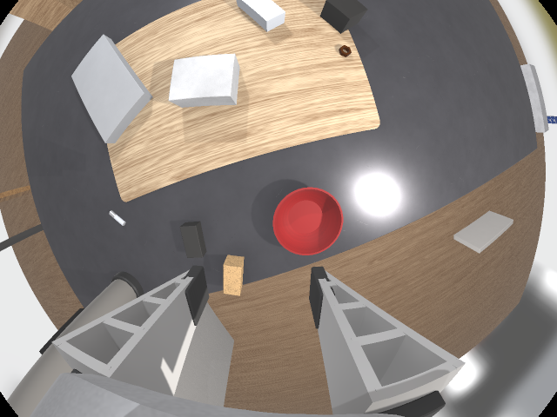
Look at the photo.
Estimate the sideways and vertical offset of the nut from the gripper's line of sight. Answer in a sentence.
Correction is 13.4 cm to the right and 27.3 cm up.
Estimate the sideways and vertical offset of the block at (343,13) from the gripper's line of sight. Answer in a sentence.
Correction is 11.9 cm to the right and 32.0 cm up.
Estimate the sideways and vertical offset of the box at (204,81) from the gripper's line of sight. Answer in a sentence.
Correction is 9.2 cm to the left and 18.2 cm up.
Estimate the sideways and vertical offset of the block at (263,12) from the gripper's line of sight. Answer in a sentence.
Correction is 1.1 cm to the left and 32.1 cm up.
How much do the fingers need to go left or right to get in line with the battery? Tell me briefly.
Roughly 31.7 cm to the left.
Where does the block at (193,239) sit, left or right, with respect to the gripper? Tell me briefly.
From what I can see, left.
